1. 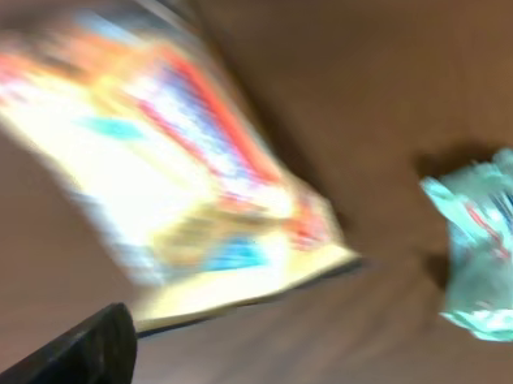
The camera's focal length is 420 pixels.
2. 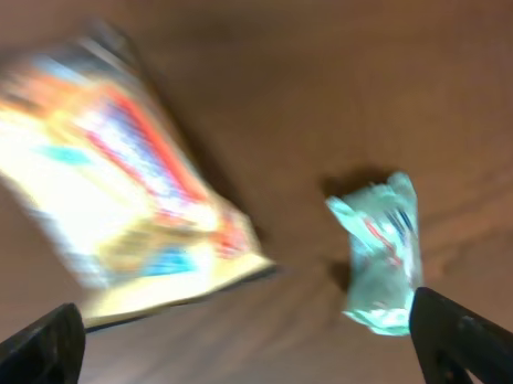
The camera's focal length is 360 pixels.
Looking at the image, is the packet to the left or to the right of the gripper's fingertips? right
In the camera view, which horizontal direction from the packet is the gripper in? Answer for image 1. left
